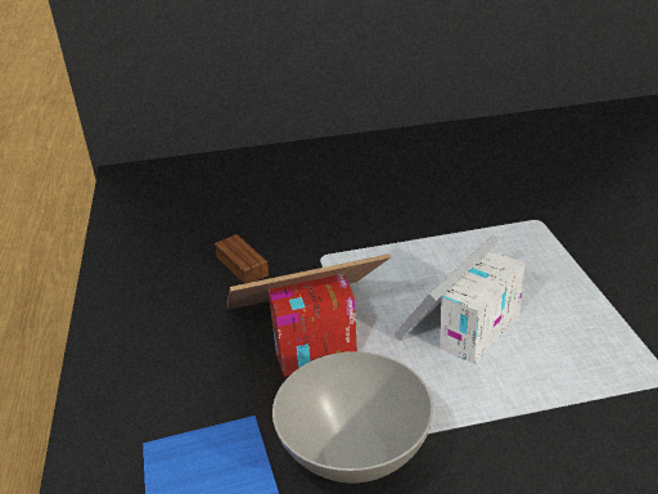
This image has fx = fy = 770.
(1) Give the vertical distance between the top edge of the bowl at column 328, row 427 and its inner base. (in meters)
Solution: 0.064
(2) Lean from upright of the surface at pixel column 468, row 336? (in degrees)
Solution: 0
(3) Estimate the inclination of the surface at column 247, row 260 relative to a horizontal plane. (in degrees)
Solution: 1
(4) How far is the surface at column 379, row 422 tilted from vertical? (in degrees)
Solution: 46
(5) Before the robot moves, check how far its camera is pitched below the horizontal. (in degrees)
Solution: 34
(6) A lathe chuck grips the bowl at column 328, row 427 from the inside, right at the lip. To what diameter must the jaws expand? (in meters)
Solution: 0.147
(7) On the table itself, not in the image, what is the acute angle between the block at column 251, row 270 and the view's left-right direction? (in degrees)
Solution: 55
